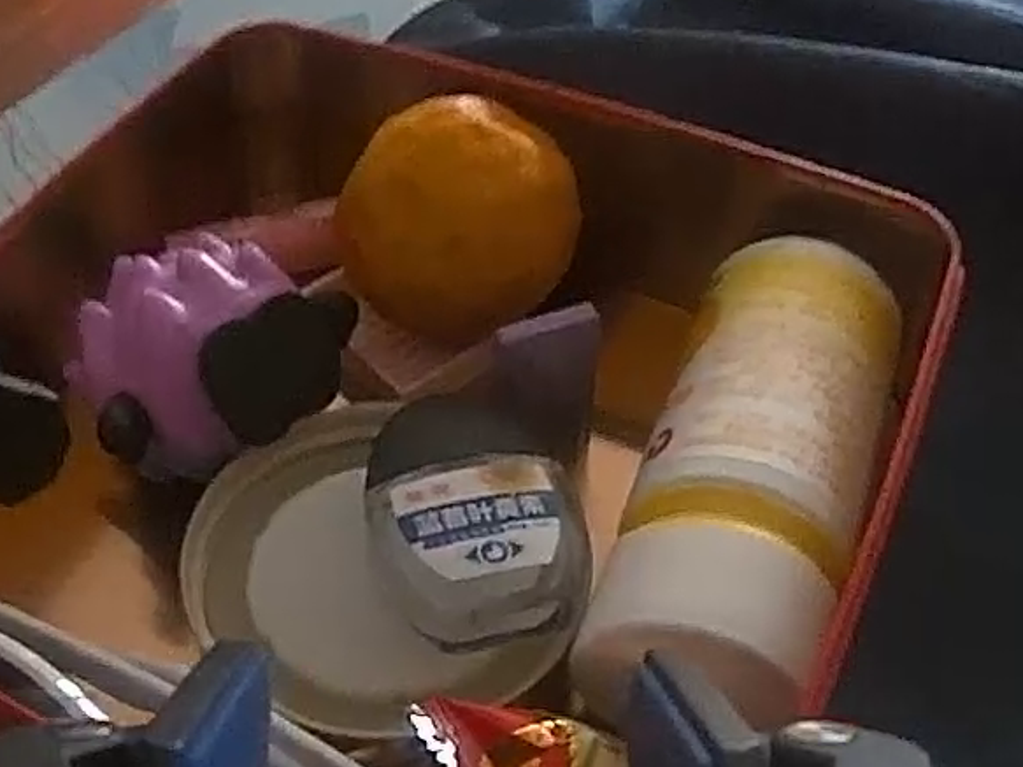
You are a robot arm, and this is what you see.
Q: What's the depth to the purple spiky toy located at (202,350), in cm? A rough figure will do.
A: The purple spiky toy located at (202,350) sits about 25cm away.
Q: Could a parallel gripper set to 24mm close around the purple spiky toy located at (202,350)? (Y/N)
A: N
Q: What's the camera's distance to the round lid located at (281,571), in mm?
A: It's roughly 246mm from the lens.
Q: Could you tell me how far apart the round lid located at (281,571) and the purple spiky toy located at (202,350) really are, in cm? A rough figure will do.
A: approx 5cm
